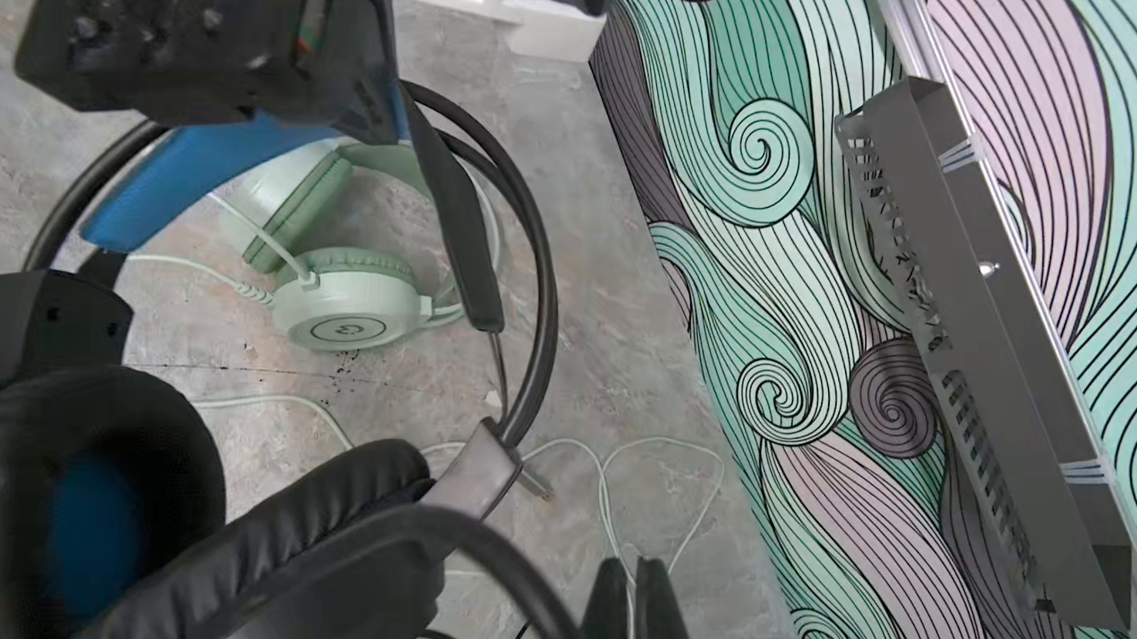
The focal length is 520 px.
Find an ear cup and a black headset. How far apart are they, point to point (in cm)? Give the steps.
Ear cup: pixel (373, 477), depth ≈ 15.4 cm
Black headset: pixel (71, 538), depth ≈ 14.7 cm
Offset across the image ≈ 8.3 cm
Depth offset = 15.4 − 14.7 = 0.7 cm
Total distance = √(offset across the image² + depth offset²) = √(8.3² + 0.7²) = 8.3 cm
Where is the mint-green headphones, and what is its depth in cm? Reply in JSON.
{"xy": [348, 301], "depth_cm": 37.1}
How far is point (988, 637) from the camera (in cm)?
56.5
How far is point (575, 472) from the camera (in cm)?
55.8
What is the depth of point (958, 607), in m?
0.583
